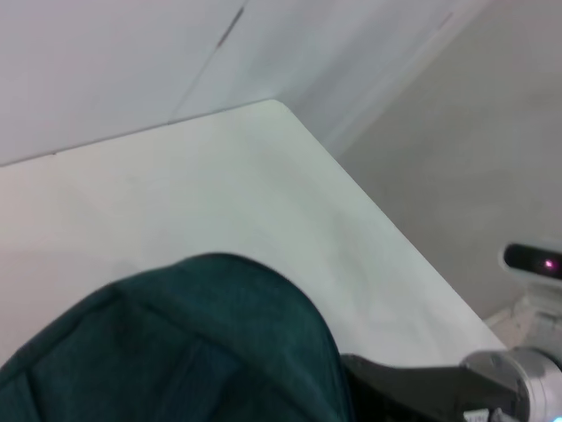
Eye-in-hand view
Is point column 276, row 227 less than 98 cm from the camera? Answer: yes
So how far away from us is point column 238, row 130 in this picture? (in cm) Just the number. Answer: 63.9
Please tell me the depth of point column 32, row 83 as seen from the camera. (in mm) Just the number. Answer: 358
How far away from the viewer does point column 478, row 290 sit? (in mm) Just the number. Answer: 1630
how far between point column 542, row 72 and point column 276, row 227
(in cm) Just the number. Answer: 108.6
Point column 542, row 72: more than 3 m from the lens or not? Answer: no
